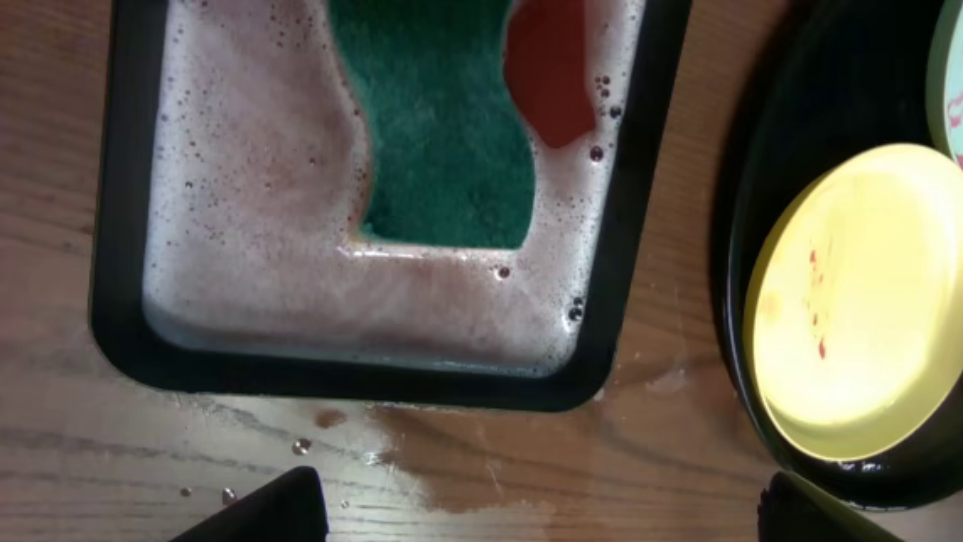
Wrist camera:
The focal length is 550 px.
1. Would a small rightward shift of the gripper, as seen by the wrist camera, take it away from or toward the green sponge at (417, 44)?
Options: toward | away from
away from
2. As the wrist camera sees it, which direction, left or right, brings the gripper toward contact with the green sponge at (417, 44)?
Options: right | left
left
